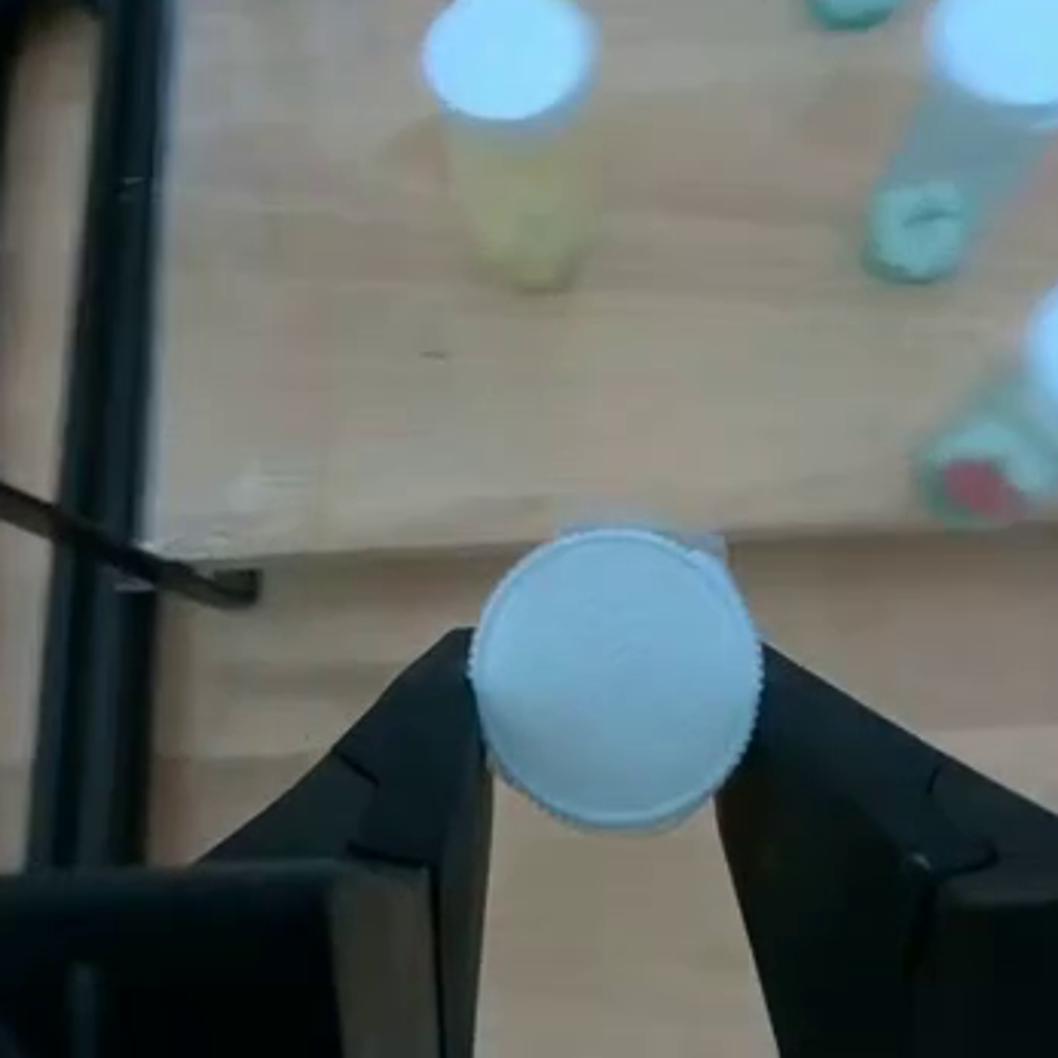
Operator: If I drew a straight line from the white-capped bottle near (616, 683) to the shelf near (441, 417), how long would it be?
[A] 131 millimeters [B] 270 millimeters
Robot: [A] 131 millimeters
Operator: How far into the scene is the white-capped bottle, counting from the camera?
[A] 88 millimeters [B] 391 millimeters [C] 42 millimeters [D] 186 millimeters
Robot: [A] 88 millimeters
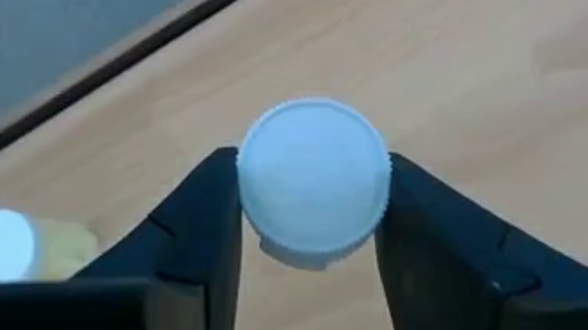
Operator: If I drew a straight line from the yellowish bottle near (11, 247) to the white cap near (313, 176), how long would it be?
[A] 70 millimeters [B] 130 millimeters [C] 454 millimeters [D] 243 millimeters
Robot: [B] 130 millimeters
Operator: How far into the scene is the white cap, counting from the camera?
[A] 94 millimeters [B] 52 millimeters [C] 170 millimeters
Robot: [A] 94 millimeters
